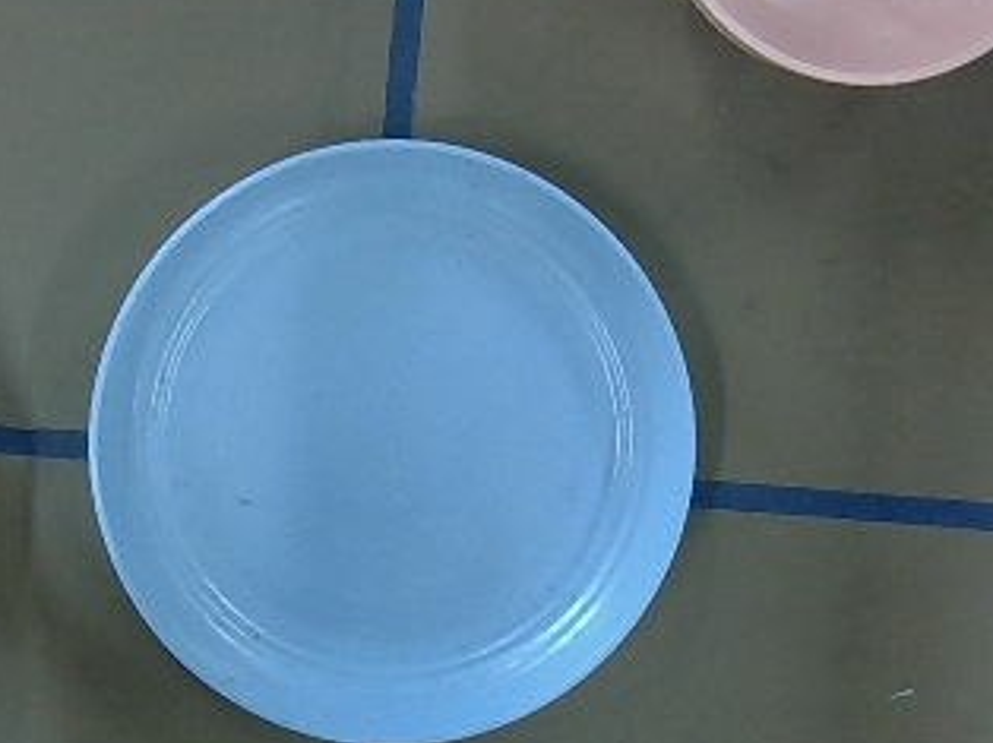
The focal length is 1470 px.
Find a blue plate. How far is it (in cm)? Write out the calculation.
Pixel: (396, 412)
Edge pixels: (93, 444), (694, 444)
Apparent size = 694 - 93 = 601 px
Actual size ≈ 20.1 cm
Depth = focal length × actual size / apparent size = 1470 × 20.1 / 601 = 49.2 cm
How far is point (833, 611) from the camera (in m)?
0.520
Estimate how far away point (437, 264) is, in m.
0.498
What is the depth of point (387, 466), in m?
0.507
